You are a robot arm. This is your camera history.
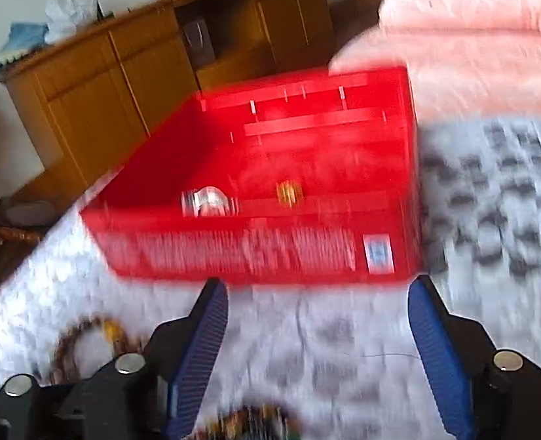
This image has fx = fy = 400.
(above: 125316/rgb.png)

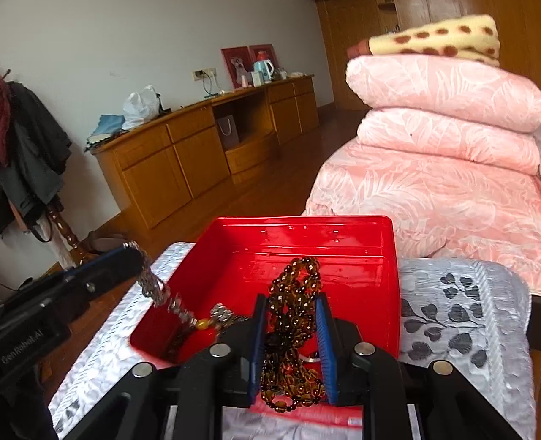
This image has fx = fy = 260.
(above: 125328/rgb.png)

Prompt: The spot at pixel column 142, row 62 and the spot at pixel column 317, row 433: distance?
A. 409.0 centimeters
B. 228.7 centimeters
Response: B

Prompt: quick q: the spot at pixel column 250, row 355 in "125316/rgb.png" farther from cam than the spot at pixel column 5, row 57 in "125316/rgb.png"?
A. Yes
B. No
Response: B

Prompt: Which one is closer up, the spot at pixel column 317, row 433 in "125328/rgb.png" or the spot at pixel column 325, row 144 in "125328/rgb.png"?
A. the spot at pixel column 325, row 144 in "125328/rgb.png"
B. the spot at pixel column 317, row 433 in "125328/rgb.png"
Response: B

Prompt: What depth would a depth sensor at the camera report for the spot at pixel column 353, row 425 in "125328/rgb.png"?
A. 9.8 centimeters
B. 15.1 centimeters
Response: B

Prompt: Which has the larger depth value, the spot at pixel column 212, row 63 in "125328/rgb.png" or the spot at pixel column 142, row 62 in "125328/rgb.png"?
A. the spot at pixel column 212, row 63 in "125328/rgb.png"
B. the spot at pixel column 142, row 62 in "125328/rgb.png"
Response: A

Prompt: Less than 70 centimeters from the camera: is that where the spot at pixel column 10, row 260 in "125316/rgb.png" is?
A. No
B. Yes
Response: A

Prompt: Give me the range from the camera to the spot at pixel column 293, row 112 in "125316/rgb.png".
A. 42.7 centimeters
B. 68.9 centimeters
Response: A

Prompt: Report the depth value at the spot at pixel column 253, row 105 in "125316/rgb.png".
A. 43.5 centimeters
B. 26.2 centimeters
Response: A

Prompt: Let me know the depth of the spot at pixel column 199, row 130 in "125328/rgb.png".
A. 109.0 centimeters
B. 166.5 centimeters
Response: B

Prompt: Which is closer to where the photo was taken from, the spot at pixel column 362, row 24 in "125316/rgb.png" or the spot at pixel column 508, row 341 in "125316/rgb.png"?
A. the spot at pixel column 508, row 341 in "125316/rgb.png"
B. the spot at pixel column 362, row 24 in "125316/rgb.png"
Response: A

